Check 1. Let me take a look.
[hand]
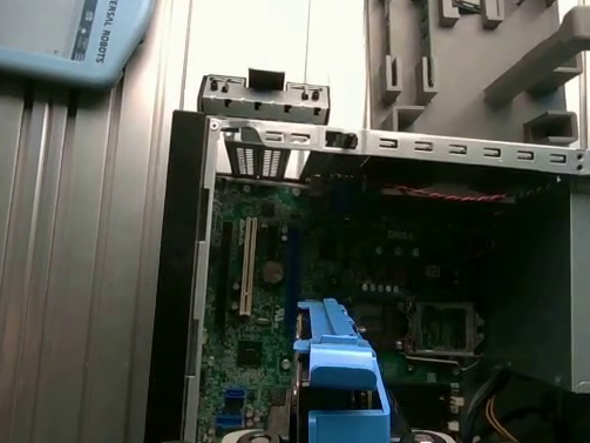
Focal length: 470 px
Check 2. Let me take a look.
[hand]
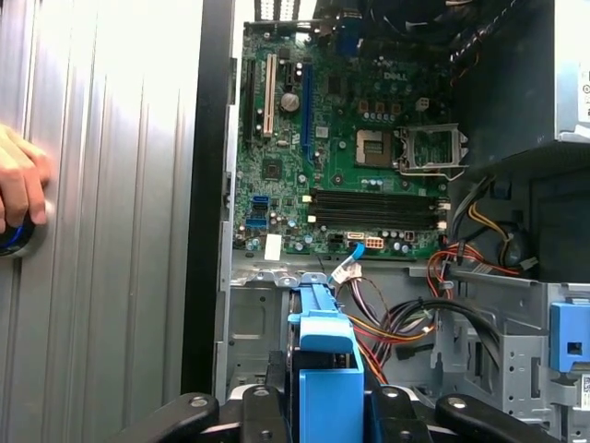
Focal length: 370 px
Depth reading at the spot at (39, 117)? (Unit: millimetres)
388

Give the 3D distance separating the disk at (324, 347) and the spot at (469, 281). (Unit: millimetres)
280

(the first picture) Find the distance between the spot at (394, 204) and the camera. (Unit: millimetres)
435

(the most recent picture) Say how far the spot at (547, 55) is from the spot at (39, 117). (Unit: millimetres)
483

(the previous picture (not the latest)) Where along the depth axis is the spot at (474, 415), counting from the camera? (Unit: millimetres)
408

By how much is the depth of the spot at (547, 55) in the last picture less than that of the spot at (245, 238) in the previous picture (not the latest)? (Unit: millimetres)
131

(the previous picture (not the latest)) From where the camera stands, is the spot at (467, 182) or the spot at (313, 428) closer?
spot at (313, 428)

